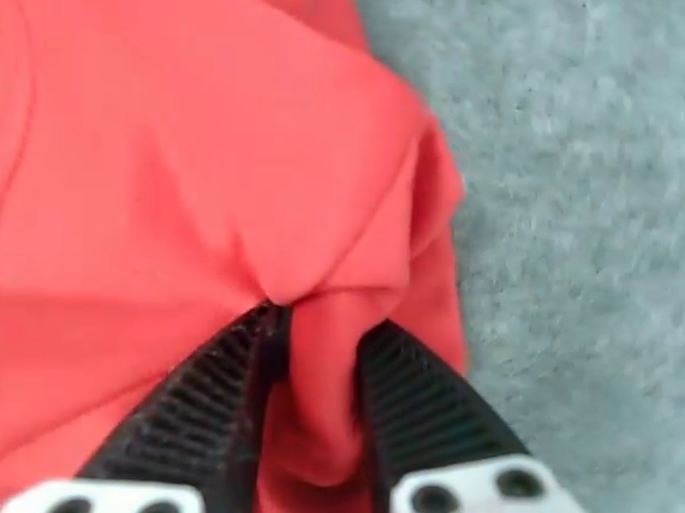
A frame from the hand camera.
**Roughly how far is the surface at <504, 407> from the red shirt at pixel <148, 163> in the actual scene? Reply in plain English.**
Measured in 3D, the distance from the surface at <504, 407> to the red shirt at pixel <148, 163> is 0.119 metres.

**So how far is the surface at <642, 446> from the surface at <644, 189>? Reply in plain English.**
Between the surface at <642, 446> and the surface at <644, 189>, the distance is 0.079 metres.

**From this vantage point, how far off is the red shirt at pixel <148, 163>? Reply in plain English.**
The distance from the camera to the red shirt at pixel <148, 163> comes out to 0.132 metres.

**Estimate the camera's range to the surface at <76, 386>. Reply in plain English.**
The surface at <76, 386> appears at a camera distance of 0.138 metres.

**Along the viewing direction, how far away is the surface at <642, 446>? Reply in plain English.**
Relative to the camera, the surface at <642, 446> sits at a depth of 0.167 metres.

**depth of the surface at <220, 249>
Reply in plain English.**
The depth at the surface at <220, 249> is 0.132 metres.

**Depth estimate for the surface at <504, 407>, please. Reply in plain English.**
The depth at the surface at <504, 407> is 0.161 metres.

